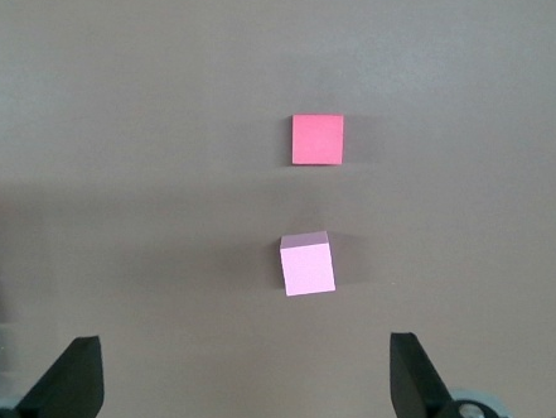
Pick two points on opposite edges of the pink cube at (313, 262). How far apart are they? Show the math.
Physical size ≈ 5.8 cm
Edges: (283, 266), (331, 260)
Apparent size = √((331 - 283)² + (266 - 260)²) = 48 px
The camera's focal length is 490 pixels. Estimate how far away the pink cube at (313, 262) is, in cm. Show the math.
Distance = focal length × physical size / apparent size = 490 × 5.8 / 48 = 59.2 cm
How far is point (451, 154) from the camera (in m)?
0.629
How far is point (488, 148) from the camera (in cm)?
62.6
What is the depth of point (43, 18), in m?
0.644
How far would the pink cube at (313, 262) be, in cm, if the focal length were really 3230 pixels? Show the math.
Distance = focal length × physical size / apparent size = 3230 × 5.8 / 48 = 390.3 cm
